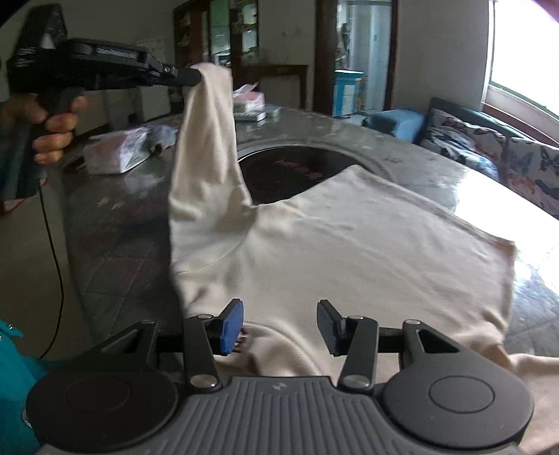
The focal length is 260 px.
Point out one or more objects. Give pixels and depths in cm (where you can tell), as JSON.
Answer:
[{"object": "bright window", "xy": [524, 52]}, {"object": "thin black cable", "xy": [54, 253]}, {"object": "plastic-wrapped packet", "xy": [115, 154], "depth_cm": 38.2}, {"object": "dark round inset", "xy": [283, 171], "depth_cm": 39.9}, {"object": "grey marble table", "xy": [115, 224], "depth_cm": 29.0}, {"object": "cream sleeve", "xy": [209, 140]}]

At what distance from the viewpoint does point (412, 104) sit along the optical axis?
171.6 cm

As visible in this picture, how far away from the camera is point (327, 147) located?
488 mm

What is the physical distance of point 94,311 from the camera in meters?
0.189

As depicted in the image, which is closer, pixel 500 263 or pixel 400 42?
pixel 500 263

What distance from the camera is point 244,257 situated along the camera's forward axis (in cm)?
22.8

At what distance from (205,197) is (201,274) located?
0.302 ft

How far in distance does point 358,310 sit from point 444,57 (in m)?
2.186

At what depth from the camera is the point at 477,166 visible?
121.4cm

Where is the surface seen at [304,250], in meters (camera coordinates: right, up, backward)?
(0.022, -0.007, -0.245)

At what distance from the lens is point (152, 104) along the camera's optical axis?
3.433 metres

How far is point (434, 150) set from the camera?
136.8 centimetres

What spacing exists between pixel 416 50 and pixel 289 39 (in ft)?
4.524

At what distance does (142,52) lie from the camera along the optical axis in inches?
6.73

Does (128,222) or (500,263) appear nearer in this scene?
(500,263)

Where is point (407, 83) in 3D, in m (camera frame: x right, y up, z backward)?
(1.029, 1.296, -1.649)

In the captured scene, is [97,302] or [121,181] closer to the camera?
[97,302]

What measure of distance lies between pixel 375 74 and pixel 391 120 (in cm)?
311.0
